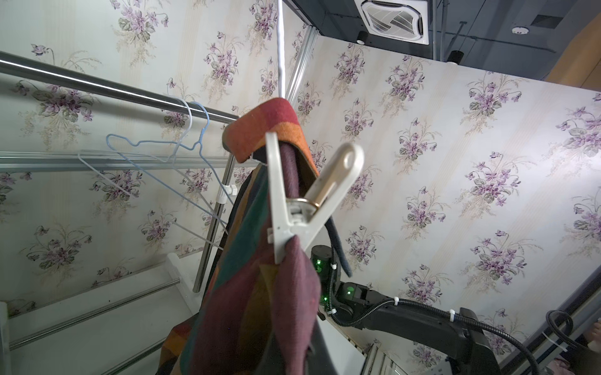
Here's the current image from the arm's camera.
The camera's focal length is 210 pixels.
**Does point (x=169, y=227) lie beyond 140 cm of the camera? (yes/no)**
no

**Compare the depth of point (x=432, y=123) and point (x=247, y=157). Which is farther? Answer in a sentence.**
Point (x=432, y=123), it's more distant.

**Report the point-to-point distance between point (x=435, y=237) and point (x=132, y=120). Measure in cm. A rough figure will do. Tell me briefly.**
94 cm

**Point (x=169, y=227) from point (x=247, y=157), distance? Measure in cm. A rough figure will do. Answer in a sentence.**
They're about 79 cm apart.

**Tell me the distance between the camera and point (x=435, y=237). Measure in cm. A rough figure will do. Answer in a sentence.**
Its depth is about 69 cm.

